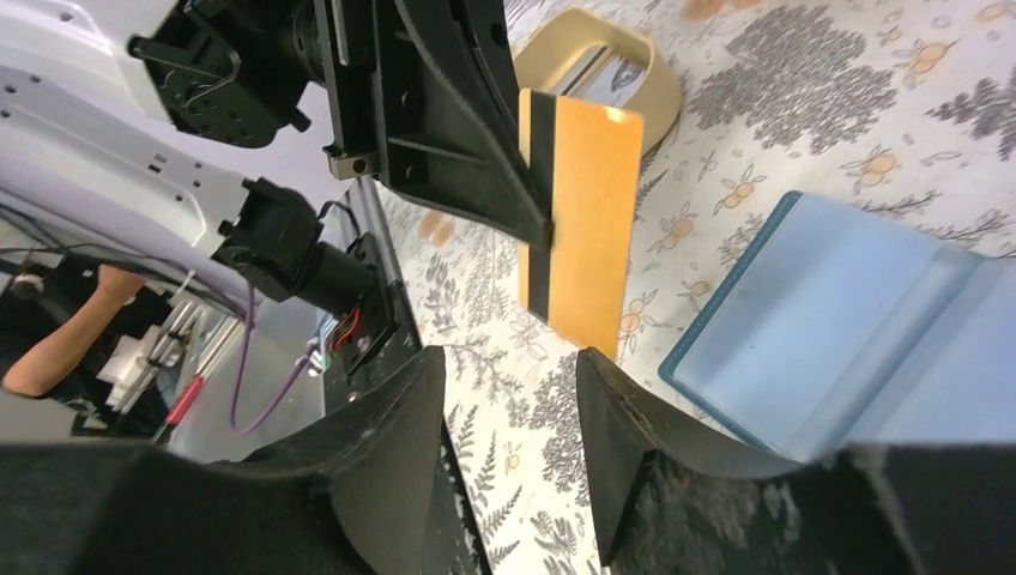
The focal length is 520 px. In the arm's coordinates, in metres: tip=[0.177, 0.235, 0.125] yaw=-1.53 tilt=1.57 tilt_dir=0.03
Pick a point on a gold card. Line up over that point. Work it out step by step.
Gold card: pixel (580, 137)
Spot straight below the gripper: (708, 470)
Error right in the picture ≈ 0.041 m (measured in the arm's xy plane; from this camera angle, the point appears left of the landing spot)
Error up in the picture ≈ 0.054 m
Picture right, in the arm's axes = (cos(yaw), sin(yaw)) = (cos(-1.53), sin(-1.53)) = (0.041, -0.999)
Picture up, in the arm's axes = (-sin(yaw), cos(yaw)) = (0.999, 0.041)
Move = error right * picture right + error up * picture up = 0.041 * (0.041, -0.999) + 0.054 * (0.999, 0.041) = (0.056, -0.039) m
New position = tip + move = (0.177, 0.235) + (0.056, -0.039) = (0.233, 0.196) m
Distance to move = sqrt(0.056^2 + (-0.039)^2) = 0.068 m
Already lined up (within 0.02 m)? 0.068 >= 0.02, so no
